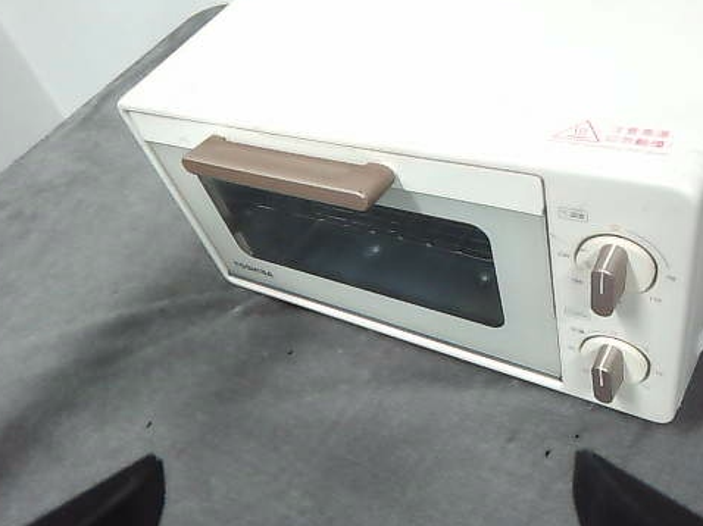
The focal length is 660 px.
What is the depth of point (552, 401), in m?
0.44
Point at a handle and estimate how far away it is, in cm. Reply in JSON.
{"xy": [353, 185], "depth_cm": 33.3}
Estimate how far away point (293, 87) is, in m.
0.39
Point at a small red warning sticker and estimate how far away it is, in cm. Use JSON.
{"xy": [625, 137], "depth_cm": 28.2}
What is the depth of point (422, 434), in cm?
44.9
